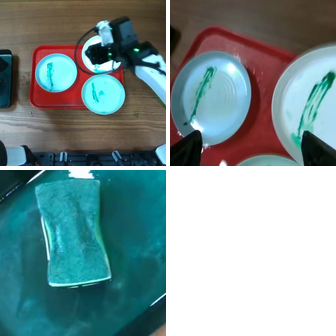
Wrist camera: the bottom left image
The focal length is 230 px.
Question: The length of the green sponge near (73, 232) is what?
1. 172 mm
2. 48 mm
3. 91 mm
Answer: 3.

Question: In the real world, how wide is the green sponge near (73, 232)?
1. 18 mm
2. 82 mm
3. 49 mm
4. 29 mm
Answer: 3.

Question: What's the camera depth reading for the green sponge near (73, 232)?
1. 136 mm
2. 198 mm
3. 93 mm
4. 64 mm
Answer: 2.

